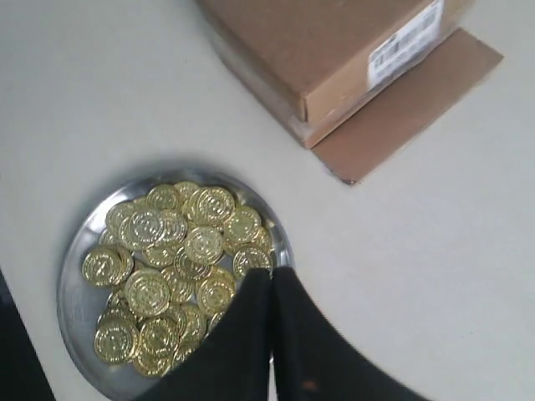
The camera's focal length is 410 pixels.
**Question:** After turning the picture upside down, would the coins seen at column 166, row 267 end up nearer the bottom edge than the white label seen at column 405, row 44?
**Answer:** No.

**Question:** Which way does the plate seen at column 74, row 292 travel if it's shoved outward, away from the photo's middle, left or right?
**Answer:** Left.

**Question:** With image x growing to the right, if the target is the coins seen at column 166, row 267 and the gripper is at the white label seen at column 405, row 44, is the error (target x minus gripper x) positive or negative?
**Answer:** Negative.

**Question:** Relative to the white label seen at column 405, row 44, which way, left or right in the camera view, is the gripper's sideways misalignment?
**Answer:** Left.

